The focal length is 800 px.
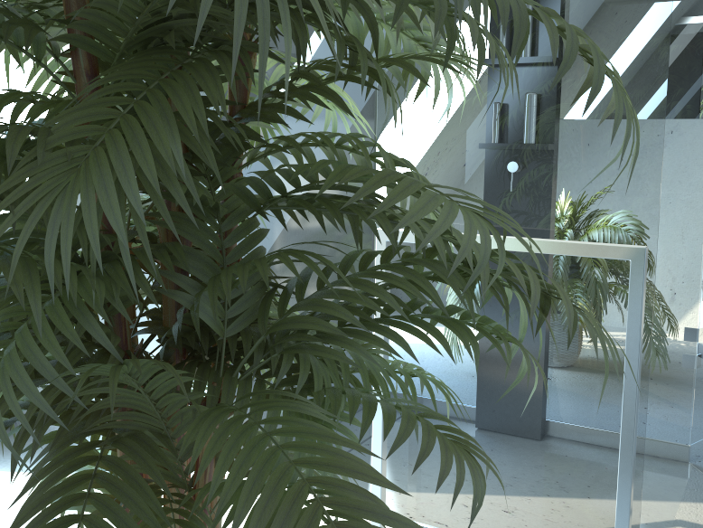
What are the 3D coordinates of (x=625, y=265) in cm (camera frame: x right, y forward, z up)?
(62, 183, 0)

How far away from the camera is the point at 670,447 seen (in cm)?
281

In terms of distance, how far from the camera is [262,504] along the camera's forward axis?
629 mm

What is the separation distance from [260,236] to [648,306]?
1.20 meters

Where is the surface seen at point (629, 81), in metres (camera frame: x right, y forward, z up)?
(0.61, 1.78, 0.40)

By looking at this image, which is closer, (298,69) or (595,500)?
(298,69)

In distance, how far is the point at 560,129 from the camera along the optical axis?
6.12 ft

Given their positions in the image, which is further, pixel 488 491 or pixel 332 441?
pixel 488 491

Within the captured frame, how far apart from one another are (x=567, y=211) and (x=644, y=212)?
0.17m

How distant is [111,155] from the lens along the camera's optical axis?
64 cm

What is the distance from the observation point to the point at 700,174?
2657 mm

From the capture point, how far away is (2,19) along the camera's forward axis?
736 millimetres

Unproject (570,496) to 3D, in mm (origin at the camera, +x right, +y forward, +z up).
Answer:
(527, 1964, -560)

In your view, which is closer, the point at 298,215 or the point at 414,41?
the point at 414,41

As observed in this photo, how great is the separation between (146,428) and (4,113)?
1.58 metres

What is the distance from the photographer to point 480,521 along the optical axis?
2.09 metres

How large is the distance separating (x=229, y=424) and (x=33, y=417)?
0.29 meters

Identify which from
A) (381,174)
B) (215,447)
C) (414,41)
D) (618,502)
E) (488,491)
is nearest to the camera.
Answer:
(381,174)

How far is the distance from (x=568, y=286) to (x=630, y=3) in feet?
2.12

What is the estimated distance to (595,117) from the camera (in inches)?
71.8

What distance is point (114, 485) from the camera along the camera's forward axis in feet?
2.62

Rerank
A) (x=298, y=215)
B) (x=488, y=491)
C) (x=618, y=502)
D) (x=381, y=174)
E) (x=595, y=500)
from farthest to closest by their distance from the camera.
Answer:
(x=298, y=215) → (x=488, y=491) → (x=595, y=500) → (x=618, y=502) → (x=381, y=174)

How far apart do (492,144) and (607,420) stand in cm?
70
